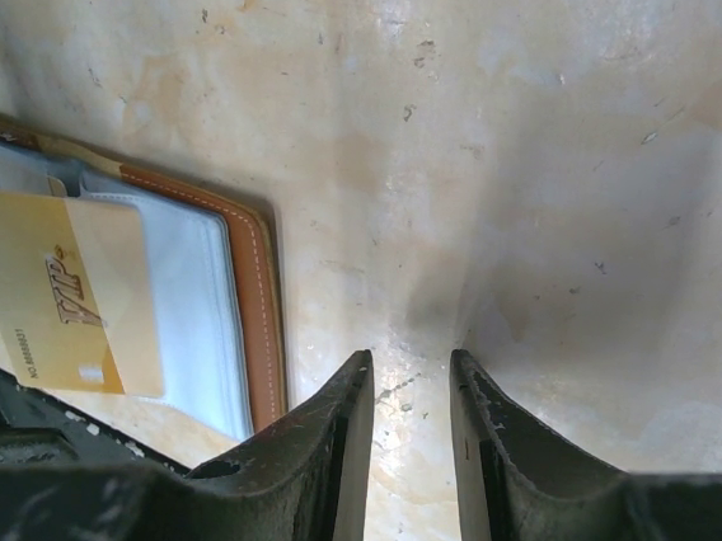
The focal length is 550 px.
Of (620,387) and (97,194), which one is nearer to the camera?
(620,387)

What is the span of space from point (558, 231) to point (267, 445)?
7.4 cm

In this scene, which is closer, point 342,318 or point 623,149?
point 623,149

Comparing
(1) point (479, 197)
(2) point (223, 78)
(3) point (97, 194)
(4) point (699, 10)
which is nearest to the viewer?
(4) point (699, 10)

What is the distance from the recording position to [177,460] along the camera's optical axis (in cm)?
27.2

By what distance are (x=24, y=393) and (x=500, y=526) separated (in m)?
0.34

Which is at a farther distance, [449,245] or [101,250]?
[101,250]

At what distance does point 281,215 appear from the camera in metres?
0.16

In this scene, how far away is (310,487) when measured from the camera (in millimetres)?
65

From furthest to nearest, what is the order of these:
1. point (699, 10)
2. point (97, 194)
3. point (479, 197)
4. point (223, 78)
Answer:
point (97, 194) > point (223, 78) > point (479, 197) > point (699, 10)

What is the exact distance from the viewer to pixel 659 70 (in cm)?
9.3

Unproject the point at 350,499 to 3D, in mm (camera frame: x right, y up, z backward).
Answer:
(-2, -40, -96)

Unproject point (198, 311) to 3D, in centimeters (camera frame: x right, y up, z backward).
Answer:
(-5.1, -1.3, -18.4)

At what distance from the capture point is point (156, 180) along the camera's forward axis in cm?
17.4

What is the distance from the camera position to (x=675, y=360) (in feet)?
0.37

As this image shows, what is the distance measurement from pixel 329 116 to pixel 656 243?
81 mm

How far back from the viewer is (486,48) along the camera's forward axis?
0.358 feet

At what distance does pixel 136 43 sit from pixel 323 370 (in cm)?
11.0

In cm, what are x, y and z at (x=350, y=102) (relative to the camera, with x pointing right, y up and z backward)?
(-0.2, 4.0, -13.2)

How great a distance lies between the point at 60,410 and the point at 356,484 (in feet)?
0.89

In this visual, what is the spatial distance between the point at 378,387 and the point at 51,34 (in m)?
0.15

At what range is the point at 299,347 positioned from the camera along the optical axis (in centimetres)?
18.3

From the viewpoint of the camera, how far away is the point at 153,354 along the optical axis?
208mm
